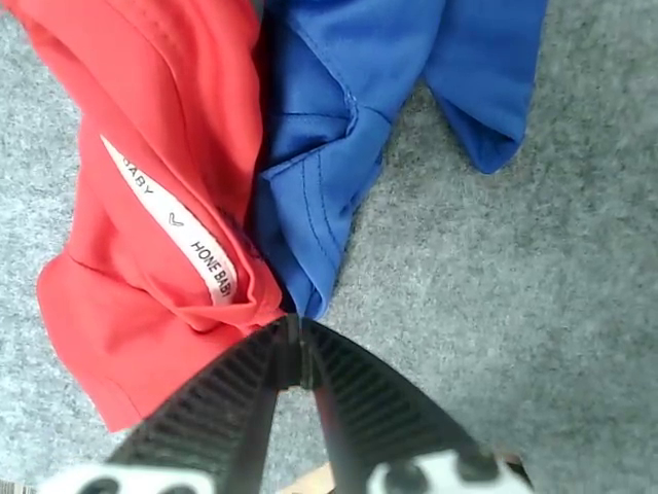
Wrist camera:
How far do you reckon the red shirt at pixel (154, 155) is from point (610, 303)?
196 mm
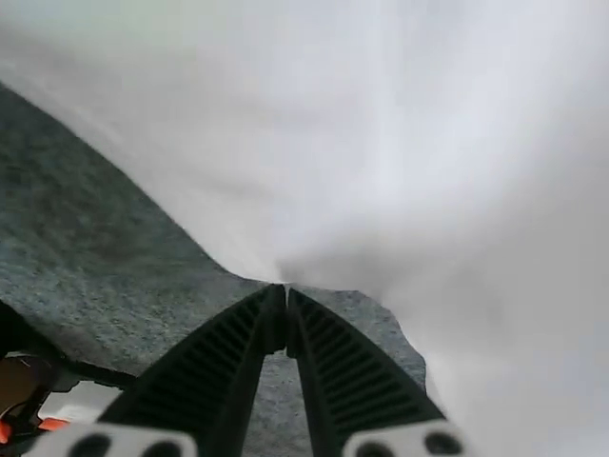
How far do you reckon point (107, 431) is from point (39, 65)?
90 mm
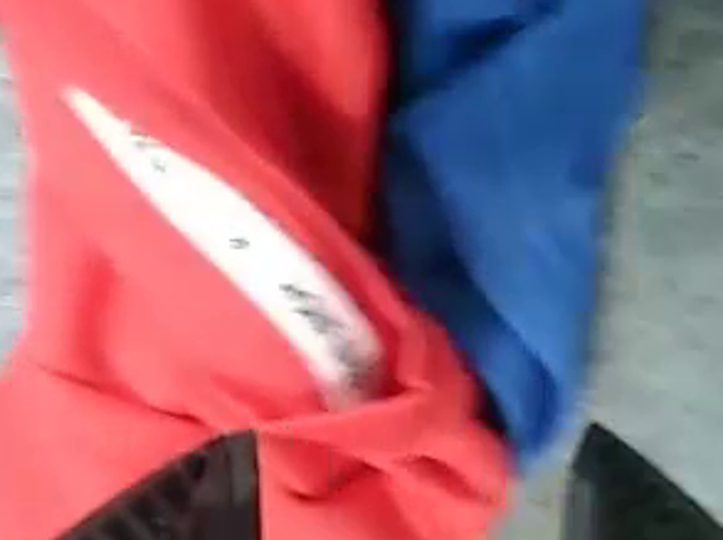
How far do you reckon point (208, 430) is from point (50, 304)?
35 mm
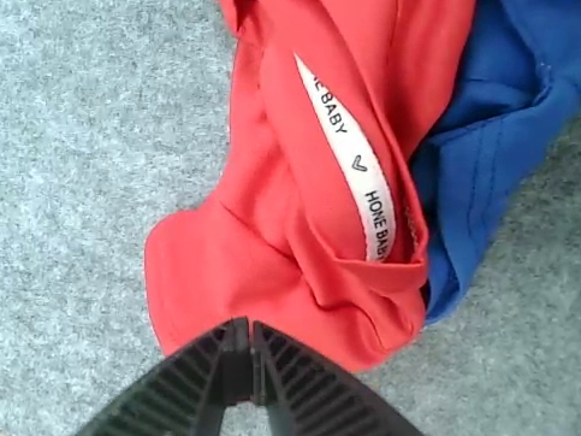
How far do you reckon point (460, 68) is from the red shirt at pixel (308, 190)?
63 mm
